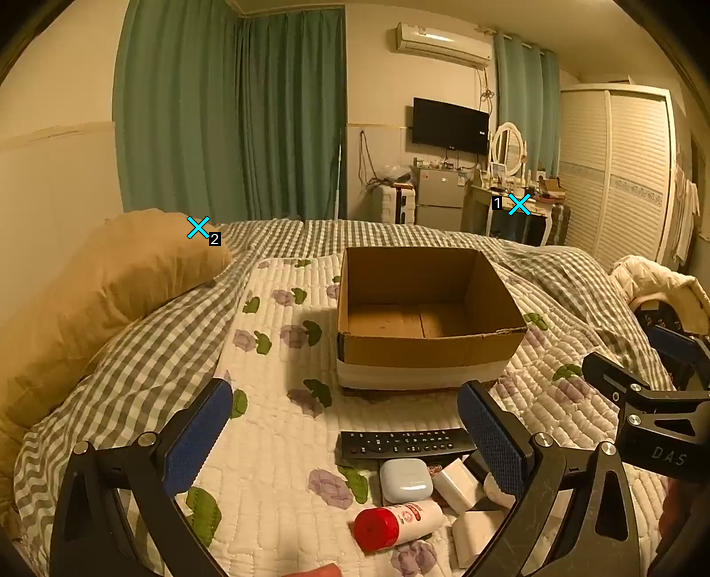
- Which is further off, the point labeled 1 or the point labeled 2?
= point labeled 1
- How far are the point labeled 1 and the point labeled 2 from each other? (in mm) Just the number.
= 2375
